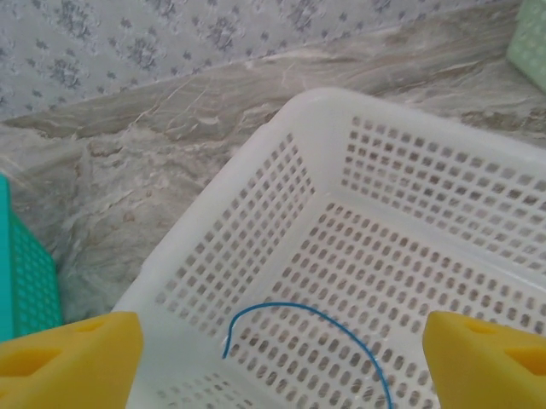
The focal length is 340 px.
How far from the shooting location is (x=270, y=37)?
48.2 cm

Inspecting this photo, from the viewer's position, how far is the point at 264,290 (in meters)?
0.295

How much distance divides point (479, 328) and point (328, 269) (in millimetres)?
220

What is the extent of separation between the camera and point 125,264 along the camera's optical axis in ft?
1.105

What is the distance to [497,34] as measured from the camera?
431 mm

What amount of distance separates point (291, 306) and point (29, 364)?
0.228 metres

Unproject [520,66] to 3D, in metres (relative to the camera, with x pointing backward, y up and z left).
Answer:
(-0.384, 0.161, -0.283)

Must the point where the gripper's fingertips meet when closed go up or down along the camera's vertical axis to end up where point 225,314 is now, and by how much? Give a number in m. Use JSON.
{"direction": "down", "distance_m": 0.055}

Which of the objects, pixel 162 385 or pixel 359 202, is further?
pixel 359 202

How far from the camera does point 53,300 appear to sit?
0.999ft

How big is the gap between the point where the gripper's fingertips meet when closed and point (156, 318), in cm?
14.9

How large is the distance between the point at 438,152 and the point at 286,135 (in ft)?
0.378

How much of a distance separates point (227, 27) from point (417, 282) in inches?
15.88

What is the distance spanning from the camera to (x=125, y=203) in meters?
0.377

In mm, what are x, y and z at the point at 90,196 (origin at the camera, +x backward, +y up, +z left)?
(-391, 10, 219)

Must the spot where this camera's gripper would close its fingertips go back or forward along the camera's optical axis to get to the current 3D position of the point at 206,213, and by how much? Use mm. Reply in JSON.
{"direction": "forward", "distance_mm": 135}

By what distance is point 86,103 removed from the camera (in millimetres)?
485

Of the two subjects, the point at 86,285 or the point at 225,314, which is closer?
the point at 225,314

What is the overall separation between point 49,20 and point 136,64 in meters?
0.107

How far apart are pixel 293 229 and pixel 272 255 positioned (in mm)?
32

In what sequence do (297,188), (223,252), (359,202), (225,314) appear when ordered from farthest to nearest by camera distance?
1. (359,202)
2. (297,188)
3. (225,314)
4. (223,252)

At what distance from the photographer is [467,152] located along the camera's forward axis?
23.4cm

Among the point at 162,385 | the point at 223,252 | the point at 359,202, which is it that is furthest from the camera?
the point at 359,202

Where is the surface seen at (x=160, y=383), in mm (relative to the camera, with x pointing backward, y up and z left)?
(-195, -105, 68)

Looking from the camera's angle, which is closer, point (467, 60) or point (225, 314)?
point (225, 314)

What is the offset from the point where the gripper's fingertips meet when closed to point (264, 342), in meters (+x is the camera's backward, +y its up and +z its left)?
(-0.183, -0.079, 0.012)

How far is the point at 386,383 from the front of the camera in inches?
9.60
